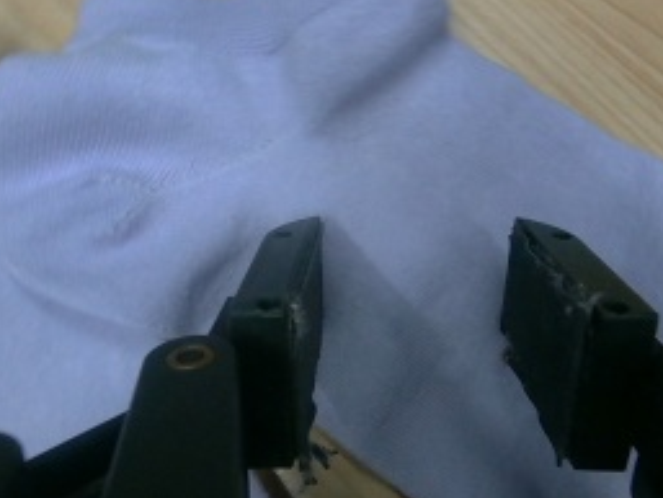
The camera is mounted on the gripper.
Looking through the camera, the spot at [47, 181] is about 9.3 cm away.
Looking through the camera, the spot at [656, 414] is about 6.5 cm away.
Looking through the camera, the spot at [426, 202] is about 10.8 cm away.
Looking through the camera, the spot at [496, 367] is about 9.2 cm away.
Looking through the camera, the spot at [576, 89] is about 11.7 cm away.
